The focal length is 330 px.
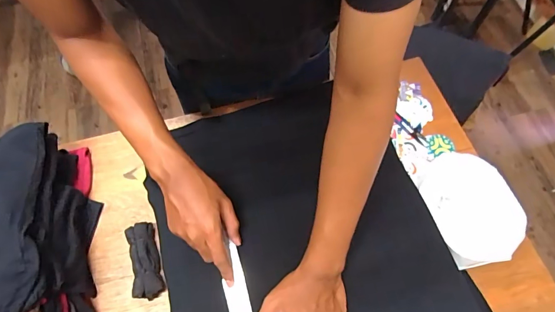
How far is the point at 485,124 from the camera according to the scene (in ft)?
5.440

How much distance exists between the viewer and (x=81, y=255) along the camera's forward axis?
57.4 centimetres

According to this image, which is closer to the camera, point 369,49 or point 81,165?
point 369,49

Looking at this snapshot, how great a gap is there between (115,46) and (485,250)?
65.7cm

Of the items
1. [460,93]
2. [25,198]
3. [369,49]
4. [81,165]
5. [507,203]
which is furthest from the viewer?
[460,93]

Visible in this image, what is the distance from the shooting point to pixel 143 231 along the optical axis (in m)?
0.592

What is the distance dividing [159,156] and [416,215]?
15.54 inches

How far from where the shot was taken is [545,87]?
1719 mm

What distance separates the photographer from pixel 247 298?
0.476 meters

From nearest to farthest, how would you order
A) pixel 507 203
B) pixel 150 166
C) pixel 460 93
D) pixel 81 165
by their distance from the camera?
pixel 150 166, pixel 507 203, pixel 81 165, pixel 460 93

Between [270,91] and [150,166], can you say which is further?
[270,91]

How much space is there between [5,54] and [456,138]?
225.9cm

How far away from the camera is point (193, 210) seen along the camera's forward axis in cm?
45.6

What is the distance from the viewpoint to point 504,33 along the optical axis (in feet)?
5.755

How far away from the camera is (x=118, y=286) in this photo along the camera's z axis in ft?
1.904

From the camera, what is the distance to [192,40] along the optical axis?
426 millimetres

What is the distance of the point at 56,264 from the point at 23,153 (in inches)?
7.66

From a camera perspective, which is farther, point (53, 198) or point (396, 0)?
point (53, 198)

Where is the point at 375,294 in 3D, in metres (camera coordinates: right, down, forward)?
(0.137, 0.194, 0.470)

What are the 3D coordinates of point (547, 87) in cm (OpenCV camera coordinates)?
(138.2, -35.4, 171.6)

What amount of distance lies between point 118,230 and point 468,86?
109.5cm

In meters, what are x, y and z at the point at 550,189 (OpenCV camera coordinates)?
(1.203, 0.147, 1.477)

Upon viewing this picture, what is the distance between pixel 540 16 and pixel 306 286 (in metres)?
2.016
